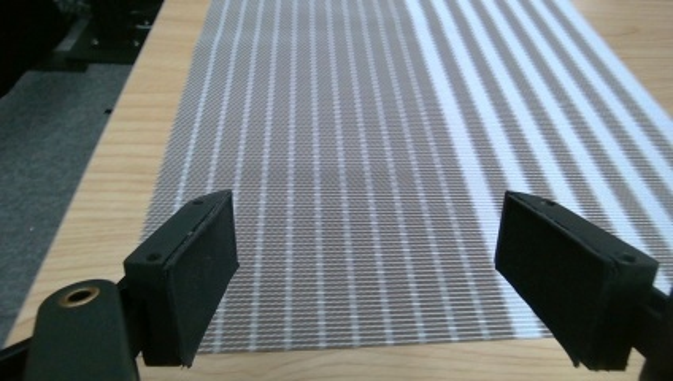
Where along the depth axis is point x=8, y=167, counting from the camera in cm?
roughly 93.3 centimeters
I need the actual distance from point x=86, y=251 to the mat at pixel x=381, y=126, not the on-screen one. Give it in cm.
roughly 15.2 centimeters
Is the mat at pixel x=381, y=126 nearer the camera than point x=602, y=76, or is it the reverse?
the mat at pixel x=381, y=126
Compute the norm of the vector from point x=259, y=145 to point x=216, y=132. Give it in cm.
roughly 2.5 centimeters
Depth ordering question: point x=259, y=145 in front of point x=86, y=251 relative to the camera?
nope
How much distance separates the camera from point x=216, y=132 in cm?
roughly 18.2 centimeters
